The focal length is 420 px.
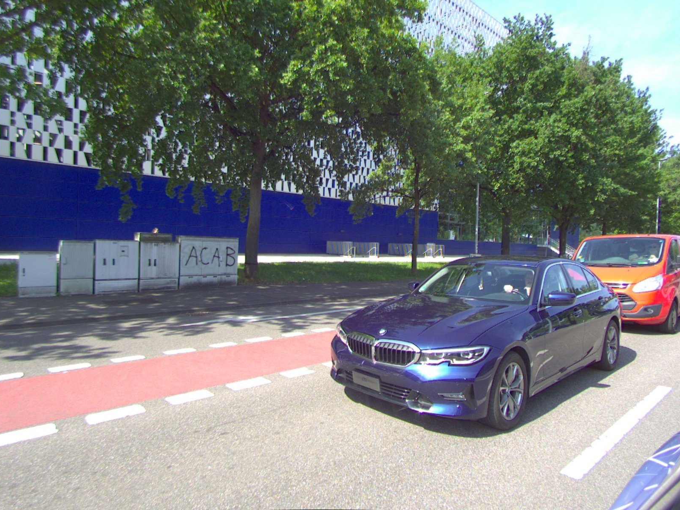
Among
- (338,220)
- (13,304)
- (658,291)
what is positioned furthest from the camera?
(338,220)

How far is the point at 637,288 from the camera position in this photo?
320 inches

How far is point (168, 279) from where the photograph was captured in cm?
1266

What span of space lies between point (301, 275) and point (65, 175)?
15594 mm

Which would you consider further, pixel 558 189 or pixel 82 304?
pixel 558 189

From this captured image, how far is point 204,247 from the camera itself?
1344cm

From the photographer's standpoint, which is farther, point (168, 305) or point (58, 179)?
point (58, 179)

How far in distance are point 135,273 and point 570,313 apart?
11.2 metres

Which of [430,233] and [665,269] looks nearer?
[665,269]

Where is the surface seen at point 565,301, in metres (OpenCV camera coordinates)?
(2.25, 0.44, 4.30)

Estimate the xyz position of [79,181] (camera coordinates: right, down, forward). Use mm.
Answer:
(-14903, -4045, 23516)

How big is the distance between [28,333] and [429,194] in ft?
64.2

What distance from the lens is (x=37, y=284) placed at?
10.4 m

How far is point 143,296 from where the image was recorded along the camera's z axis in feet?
37.5

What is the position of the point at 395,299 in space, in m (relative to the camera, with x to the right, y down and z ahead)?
(0.63, 0.49, 4.86)

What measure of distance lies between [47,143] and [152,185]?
844 cm

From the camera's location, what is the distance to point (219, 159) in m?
18.5

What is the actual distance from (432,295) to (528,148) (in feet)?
74.0

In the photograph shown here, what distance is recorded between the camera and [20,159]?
2158 cm

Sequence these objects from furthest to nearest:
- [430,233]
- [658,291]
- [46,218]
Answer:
[430,233], [46,218], [658,291]

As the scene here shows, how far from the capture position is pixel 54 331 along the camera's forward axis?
293 inches

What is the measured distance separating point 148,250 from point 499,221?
21.8m

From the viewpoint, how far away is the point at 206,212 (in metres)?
28.8
